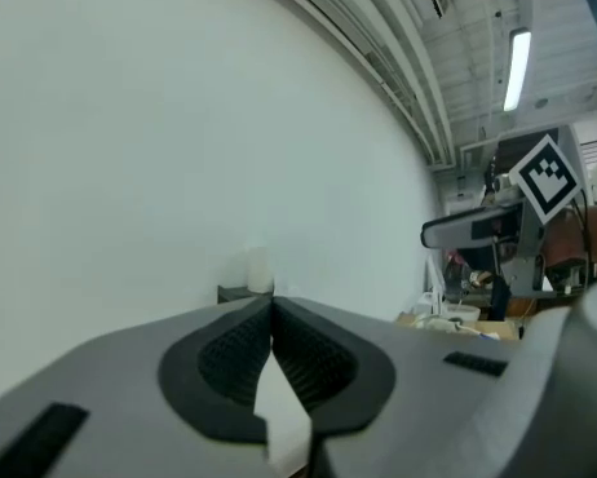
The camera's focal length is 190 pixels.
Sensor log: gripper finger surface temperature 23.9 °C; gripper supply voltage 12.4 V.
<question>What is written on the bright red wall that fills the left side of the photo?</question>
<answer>The wall on the left is white rather than red, and no writing is visible on it.</answer>
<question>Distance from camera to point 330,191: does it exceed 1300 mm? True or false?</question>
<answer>False</answer>
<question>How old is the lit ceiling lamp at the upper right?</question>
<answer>The photo cannot show its age.</answer>
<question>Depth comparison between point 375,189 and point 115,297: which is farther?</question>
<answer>When point 375,189 and point 115,297 are compared by camera distance, the farther is point 375,189.</answer>
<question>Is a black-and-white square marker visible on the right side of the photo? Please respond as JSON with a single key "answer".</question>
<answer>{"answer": "yes"}</answer>
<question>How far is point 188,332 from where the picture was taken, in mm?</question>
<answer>The camera is separated from point 188,332 by 68 mm.</answer>
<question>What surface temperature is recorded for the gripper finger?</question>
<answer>The recorded surface temperature of the gripper finger is 23.9 °C.</answer>
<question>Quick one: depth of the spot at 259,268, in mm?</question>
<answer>From where the picture was taken, the spot at 259,268 is about 474 mm away.</answer>
